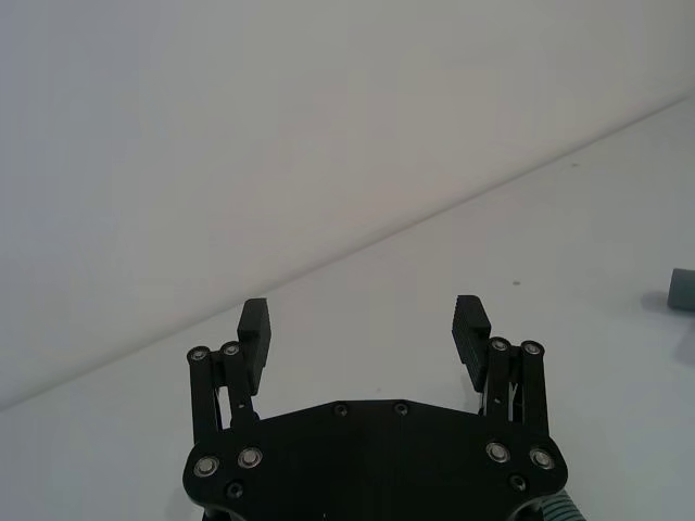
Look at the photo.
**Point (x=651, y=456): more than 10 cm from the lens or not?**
Yep.

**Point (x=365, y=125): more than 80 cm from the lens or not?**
Nope.

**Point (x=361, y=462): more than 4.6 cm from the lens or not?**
Yep.

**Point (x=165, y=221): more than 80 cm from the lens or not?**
Nope.

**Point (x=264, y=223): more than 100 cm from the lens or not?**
Nope.

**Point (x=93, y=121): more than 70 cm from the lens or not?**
Nope.

